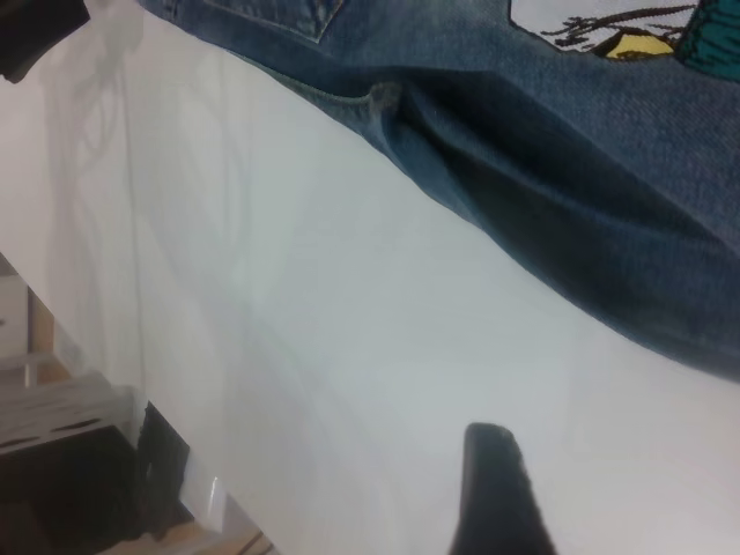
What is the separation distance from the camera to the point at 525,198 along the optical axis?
25.7cm

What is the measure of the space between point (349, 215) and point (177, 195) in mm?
167

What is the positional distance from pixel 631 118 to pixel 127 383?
46.5 cm

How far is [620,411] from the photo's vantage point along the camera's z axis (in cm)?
25.2

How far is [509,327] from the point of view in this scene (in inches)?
11.10

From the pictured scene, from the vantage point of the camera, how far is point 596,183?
0.784ft

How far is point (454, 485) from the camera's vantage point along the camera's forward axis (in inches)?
12.51

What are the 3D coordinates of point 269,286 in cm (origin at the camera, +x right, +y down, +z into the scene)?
(-5.3, 0.1, 39.9)

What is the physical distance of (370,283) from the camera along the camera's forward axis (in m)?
0.34

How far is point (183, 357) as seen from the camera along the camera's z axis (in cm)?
48.9

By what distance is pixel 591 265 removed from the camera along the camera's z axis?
248 millimetres

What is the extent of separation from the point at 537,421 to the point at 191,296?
0.873 ft

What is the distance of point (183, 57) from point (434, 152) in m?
0.23

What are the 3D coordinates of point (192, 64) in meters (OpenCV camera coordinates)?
(-0.102, -0.131, 0.421)

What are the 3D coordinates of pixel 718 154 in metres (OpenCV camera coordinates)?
(0.095, -0.035, 0.191)

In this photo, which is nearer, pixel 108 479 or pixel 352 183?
pixel 352 183

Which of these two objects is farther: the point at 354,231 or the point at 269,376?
the point at 269,376

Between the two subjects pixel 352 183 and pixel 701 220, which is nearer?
pixel 701 220

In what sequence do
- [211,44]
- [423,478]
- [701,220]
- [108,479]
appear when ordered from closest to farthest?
[701,220] < [423,478] < [211,44] < [108,479]

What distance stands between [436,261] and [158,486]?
46.95 inches

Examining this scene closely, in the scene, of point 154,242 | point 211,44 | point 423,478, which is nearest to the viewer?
point 423,478

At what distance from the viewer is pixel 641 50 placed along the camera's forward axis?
0.20m

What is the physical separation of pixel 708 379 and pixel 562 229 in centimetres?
6.8
